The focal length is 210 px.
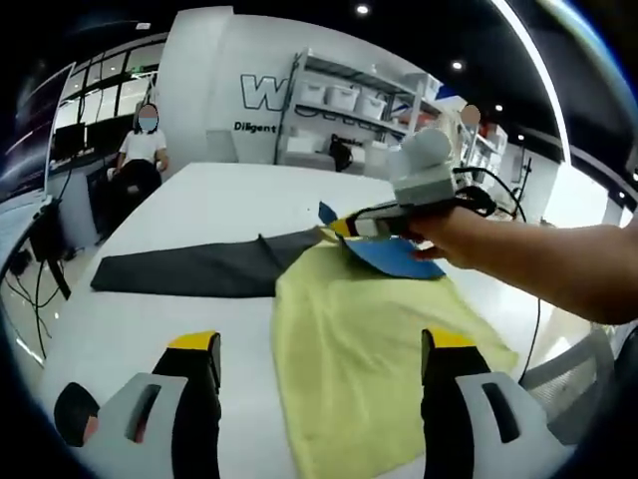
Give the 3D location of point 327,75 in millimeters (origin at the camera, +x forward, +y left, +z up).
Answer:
(2132, -42, 2110)

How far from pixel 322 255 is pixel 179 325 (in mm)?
254

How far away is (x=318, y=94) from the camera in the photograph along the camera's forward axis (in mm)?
1808

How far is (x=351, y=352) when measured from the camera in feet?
0.695

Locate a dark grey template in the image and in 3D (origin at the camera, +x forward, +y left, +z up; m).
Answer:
[199, 267], at (0.272, 0.183, -0.042)

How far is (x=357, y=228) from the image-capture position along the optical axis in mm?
255

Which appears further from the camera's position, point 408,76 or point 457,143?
point 408,76

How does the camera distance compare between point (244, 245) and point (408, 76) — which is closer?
point (244, 245)

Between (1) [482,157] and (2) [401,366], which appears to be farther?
(1) [482,157]

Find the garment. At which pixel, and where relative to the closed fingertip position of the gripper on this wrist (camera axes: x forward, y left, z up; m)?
(369, 339), offset (0.108, -0.057, -0.071)

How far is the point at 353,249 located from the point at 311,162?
189.9cm

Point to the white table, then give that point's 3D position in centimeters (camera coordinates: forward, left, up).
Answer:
(150, 319), at (17.3, 20.6, -9.5)

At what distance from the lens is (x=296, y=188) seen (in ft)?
2.389

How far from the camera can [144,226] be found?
32.7cm

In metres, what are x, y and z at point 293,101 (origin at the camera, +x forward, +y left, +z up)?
(1.712, 0.294, 1.325)

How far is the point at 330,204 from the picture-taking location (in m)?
0.639

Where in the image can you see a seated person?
[143,150]

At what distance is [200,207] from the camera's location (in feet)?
1.483

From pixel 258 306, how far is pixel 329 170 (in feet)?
7.023

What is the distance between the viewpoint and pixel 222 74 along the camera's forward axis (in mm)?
1693

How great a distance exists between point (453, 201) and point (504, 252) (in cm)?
7.8
